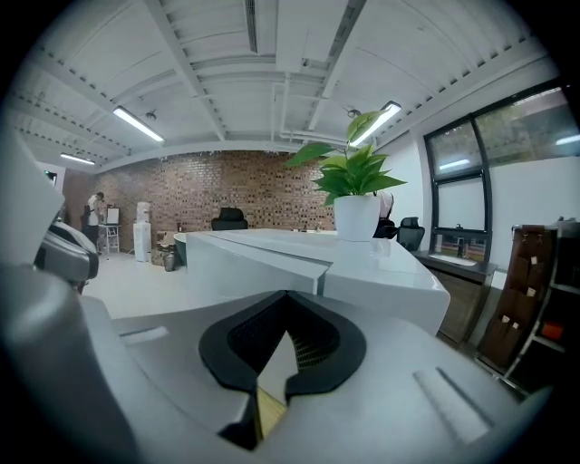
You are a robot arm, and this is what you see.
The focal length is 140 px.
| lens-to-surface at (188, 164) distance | 8.2 ft |
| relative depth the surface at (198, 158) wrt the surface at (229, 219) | 2.8 ft |
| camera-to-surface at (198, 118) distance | 6.3 ft |
